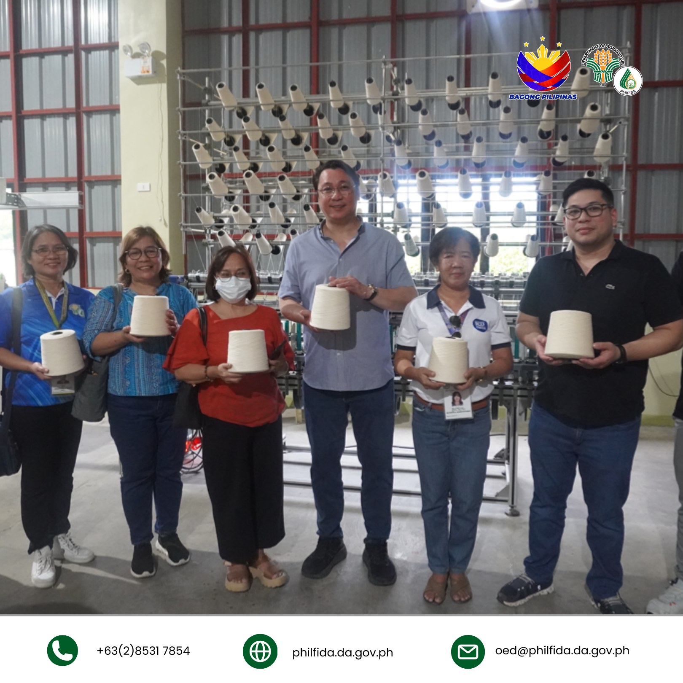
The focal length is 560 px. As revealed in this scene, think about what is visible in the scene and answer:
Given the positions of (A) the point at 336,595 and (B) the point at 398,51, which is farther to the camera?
(B) the point at 398,51

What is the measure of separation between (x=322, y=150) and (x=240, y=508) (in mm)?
3691

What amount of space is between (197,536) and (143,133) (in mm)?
5170

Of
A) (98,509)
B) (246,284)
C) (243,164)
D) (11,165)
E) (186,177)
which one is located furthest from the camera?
(11,165)

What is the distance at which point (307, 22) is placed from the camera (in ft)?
23.6

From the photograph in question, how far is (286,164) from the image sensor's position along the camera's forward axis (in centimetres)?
437

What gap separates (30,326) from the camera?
2109 millimetres

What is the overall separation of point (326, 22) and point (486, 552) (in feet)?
22.4

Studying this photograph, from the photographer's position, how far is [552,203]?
4461 mm

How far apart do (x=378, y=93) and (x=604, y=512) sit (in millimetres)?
2999

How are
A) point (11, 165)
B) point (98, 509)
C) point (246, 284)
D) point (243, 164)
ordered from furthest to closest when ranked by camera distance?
point (11, 165) → point (243, 164) → point (98, 509) → point (246, 284)

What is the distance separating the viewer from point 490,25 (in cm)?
679

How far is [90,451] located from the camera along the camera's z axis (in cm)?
413

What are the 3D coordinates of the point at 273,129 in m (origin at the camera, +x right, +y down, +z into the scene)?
(-0.48, -1.49, 3.98)

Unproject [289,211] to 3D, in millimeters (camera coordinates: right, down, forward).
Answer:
(-435, -1096, 4754)

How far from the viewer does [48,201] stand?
230 inches

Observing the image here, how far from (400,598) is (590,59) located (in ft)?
12.1

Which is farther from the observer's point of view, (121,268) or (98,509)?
(98,509)

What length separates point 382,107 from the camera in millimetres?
3818

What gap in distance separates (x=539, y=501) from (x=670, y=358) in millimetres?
3710

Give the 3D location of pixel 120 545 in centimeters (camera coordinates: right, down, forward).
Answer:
(-103, 95, 262)

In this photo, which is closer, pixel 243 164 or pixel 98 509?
pixel 98 509

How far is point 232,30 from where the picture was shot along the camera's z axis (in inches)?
292
